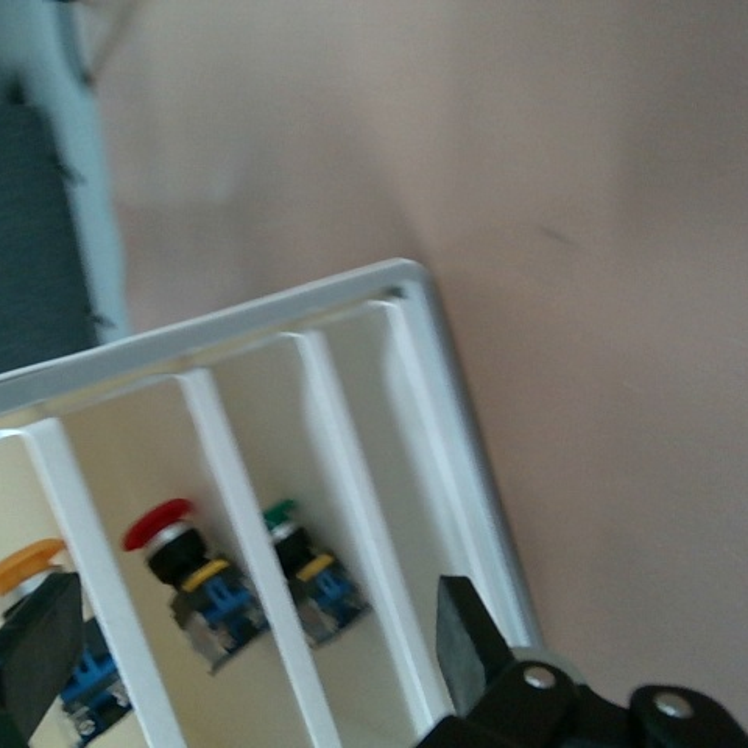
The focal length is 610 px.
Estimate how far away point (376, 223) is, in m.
0.362
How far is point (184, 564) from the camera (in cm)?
28.4
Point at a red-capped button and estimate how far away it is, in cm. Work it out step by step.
Location: (173, 510)
Endpoints: (124, 545), (185, 499)
Apparent size = sqrt((185 - 124)^2 + (545 - 499)^2) = 76 px
Physical size: about 3.6 cm
Distance from the camera = focal length * physical size / apparent size = 610 * 3.6 / 76 = 28.9 cm
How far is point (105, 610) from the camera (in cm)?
22.0
